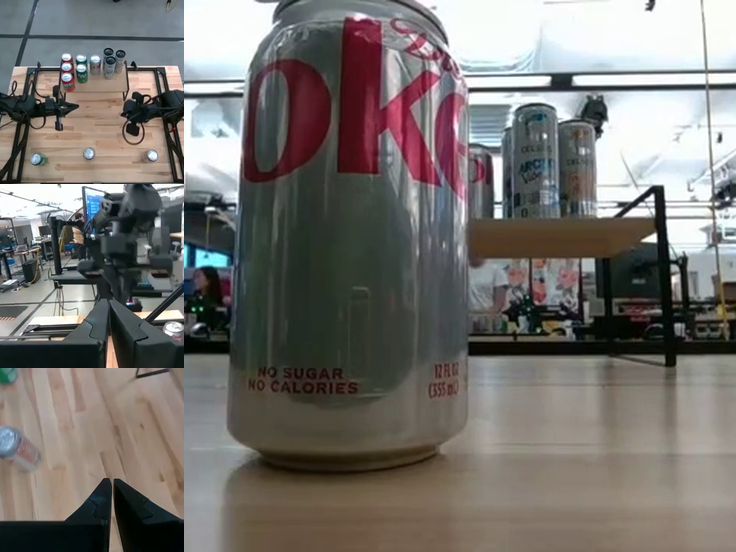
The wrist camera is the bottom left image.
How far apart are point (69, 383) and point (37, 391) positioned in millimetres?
97

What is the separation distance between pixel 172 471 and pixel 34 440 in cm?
35.4

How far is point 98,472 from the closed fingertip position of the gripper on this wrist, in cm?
29.2

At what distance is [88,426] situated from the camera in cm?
43.9

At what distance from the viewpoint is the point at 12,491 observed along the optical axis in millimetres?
397

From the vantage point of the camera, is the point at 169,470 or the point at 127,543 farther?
the point at 169,470

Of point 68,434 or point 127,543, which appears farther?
point 68,434

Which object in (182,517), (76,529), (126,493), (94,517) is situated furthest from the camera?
(182,517)

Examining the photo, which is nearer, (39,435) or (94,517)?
(94,517)

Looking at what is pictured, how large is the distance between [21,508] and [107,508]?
0.369 m

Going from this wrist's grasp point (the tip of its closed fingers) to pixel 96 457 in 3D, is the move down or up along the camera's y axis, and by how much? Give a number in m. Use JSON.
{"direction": "up", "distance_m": 0.025}

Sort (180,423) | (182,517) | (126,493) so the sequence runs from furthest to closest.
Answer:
1. (180,423)
2. (182,517)
3. (126,493)

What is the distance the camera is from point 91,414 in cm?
44.9

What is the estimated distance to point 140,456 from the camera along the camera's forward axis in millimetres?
406

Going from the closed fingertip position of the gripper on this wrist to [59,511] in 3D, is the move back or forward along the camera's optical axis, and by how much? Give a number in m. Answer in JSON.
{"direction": "forward", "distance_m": 0.269}

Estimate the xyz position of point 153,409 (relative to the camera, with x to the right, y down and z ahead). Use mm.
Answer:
(167, -138, 444)

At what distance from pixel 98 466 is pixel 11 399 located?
1.039 feet

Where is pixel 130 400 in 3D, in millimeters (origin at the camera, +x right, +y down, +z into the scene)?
(108, -168, 457)

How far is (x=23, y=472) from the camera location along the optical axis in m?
0.410

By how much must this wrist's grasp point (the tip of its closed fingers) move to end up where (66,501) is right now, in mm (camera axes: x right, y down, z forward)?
(-74, 77, 275)

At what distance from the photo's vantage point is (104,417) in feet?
1.458

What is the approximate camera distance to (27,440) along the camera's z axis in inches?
13.44

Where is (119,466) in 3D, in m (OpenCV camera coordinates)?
(0.067, 0.017, 0.401)

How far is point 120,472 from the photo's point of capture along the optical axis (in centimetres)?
39.7

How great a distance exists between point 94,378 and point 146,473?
1.033 ft

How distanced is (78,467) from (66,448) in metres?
0.059

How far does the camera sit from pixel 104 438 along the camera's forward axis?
0.426 meters
